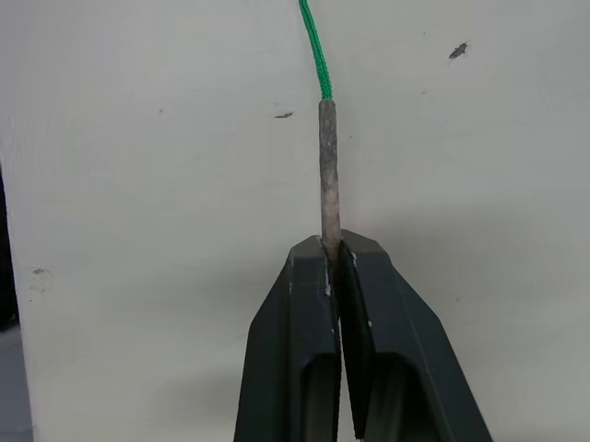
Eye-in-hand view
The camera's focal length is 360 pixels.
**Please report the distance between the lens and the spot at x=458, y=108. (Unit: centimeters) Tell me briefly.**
That's 11.7 centimetres.

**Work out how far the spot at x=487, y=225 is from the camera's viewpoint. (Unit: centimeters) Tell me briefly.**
Looks like 10.9 centimetres.

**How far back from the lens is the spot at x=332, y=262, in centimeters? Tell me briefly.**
Looks like 8.9 centimetres.

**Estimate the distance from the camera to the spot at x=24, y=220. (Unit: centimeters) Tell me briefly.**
Its depth is about 12.3 centimetres.

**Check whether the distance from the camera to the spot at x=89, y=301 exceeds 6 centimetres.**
Yep.

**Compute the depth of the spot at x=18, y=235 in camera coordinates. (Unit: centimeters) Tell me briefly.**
Somewhere near 12.2 centimetres.

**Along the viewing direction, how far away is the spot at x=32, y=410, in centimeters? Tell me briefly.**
11.0 centimetres or so.

